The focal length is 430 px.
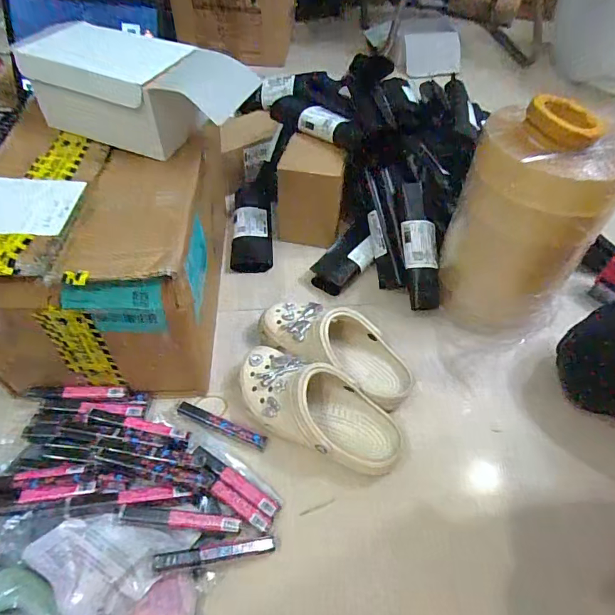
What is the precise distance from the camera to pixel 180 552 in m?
0.432

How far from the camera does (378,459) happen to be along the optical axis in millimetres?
508

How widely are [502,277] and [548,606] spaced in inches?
15.17

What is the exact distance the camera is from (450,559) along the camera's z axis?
49.2 centimetres

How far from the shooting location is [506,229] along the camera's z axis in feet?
1.828

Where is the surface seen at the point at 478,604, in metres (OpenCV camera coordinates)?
(0.184, 0.320, 0.463)

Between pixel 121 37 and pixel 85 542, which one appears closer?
pixel 85 542

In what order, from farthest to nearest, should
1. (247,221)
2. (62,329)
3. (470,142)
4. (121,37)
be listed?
1. (247,221)
2. (470,142)
3. (121,37)
4. (62,329)

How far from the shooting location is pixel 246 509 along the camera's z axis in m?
0.478

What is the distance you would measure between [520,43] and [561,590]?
172.5cm

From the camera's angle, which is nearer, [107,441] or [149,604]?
[149,604]

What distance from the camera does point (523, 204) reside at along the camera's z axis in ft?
1.708

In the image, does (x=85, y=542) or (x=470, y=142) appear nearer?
(x=85, y=542)

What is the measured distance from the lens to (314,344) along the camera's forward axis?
58.2 cm

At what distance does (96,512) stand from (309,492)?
0.233 m

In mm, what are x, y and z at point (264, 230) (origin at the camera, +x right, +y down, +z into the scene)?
(-76, -136, 764)

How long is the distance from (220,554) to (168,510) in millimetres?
72

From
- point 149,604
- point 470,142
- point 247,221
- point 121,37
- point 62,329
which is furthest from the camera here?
point 247,221

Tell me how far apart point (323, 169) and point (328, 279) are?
179mm

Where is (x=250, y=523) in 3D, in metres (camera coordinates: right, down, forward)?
(-0.062, 0.236, 0.471)

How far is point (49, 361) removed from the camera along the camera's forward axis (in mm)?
515

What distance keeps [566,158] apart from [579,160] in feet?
0.050

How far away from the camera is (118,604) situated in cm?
40.1
